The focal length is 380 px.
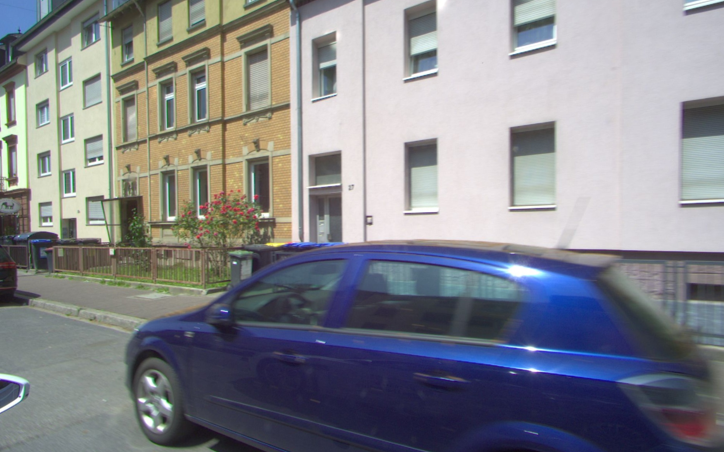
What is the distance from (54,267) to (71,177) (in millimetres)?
9008

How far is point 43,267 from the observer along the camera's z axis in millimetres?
14383

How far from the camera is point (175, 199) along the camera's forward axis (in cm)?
1551

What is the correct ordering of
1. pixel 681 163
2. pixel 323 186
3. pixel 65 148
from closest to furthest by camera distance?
pixel 681 163
pixel 323 186
pixel 65 148

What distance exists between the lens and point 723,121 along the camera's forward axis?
6328 mm

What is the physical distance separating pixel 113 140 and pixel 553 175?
1811 centimetres

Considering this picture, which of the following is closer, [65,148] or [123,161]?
[123,161]

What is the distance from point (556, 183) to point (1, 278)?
1227 cm

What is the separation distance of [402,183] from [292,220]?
3.79m

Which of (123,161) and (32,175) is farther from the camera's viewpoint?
(32,175)

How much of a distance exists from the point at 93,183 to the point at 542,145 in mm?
19859

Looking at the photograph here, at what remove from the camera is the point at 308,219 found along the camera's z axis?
35.9 feet

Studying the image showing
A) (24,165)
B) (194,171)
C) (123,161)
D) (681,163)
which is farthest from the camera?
(24,165)

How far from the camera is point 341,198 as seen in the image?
10.7 metres

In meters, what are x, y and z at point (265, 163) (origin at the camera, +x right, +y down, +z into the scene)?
(-3.11, -1.93, 12.35)

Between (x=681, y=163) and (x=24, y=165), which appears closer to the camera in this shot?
(x=681, y=163)

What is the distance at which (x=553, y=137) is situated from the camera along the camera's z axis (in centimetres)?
781

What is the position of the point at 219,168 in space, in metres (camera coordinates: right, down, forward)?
(-4.89, -1.89, 13.14)

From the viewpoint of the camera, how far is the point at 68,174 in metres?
20.9

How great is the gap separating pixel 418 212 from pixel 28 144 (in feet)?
84.6

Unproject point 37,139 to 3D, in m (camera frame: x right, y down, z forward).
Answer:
(-19.06, -4.89, 22.67)

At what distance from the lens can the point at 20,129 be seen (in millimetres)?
23862

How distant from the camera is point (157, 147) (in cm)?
1521
